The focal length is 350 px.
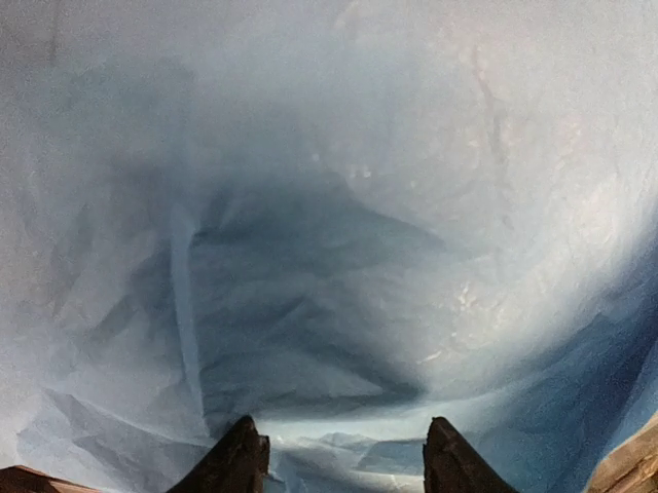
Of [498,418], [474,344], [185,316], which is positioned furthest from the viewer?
[498,418]

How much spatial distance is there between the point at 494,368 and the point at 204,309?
0.285ft

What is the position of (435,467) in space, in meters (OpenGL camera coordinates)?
(0.026, -0.057, -0.079)

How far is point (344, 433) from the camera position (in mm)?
102

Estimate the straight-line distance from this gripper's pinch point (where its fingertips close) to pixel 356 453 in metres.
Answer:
0.022

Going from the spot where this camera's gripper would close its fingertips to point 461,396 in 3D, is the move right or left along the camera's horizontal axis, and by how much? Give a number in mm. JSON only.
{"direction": "right", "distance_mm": 39}

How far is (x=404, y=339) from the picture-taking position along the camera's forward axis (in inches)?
3.36

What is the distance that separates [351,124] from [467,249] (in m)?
0.042

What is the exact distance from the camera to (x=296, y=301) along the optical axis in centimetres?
7.6

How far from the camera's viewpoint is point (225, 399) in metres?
0.087

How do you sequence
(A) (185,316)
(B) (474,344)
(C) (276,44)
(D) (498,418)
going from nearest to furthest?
1. (C) (276,44)
2. (A) (185,316)
3. (B) (474,344)
4. (D) (498,418)

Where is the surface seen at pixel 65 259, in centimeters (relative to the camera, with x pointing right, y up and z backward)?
(-5.4, -0.1, -5.3)

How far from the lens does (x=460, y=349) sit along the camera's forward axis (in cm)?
9.1

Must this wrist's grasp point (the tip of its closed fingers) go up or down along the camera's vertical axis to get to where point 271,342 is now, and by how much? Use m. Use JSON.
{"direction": "up", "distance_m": 0.031}

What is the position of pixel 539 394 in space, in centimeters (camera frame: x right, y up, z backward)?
(8.0, -5.5, -11.4)

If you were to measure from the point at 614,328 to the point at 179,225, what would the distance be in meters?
0.152

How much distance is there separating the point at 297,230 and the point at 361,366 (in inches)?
1.64

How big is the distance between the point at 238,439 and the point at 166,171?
0.067m

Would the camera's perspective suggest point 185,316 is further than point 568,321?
No

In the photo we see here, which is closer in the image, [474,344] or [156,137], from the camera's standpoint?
[156,137]

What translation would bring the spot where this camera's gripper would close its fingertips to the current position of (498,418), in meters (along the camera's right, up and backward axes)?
(0.060, -0.010, -0.020)

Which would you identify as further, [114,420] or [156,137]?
[114,420]

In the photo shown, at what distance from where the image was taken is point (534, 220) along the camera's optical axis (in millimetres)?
75

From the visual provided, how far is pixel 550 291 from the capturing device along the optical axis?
0.088 meters

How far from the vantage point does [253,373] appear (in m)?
0.085

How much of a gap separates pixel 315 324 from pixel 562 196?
6.8cm

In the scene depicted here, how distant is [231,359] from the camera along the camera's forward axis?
0.082 metres
